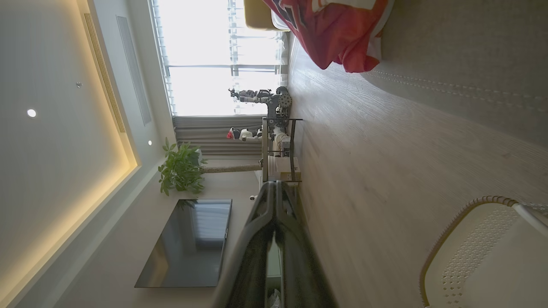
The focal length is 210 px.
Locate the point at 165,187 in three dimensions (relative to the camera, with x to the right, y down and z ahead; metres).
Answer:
(-1.871, 0.582, 3.713)

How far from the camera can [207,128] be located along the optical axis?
4310mm

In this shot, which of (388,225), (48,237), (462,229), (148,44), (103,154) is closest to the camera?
(462,229)

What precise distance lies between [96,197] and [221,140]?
2174 millimetres

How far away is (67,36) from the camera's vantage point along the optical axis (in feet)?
8.276

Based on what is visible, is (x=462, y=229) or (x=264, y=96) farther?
(x=264, y=96)

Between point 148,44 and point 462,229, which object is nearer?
point 462,229

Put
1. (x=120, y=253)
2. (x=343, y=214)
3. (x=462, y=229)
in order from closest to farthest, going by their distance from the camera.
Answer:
(x=462, y=229) → (x=343, y=214) → (x=120, y=253)

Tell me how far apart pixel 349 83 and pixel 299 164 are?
1665 millimetres

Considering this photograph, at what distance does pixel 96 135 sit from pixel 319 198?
3.162 m

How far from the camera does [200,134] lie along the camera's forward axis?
14.201 ft

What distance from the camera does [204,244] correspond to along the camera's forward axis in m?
2.484

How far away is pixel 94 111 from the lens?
9.662 feet

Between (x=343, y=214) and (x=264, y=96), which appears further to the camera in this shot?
(x=264, y=96)

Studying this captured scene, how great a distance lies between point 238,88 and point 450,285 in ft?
13.410

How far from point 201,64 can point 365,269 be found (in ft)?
13.268

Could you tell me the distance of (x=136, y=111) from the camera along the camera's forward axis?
147.80 inches

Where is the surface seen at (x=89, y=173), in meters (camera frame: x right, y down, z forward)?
(-2.469, 0.258, 2.833)

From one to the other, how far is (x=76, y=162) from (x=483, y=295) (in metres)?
3.653

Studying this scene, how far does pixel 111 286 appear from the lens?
2267 millimetres

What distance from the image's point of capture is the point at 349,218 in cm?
122.0

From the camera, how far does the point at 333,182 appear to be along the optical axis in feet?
4.901

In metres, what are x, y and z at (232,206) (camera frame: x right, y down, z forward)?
(-0.595, 0.773, 3.157)
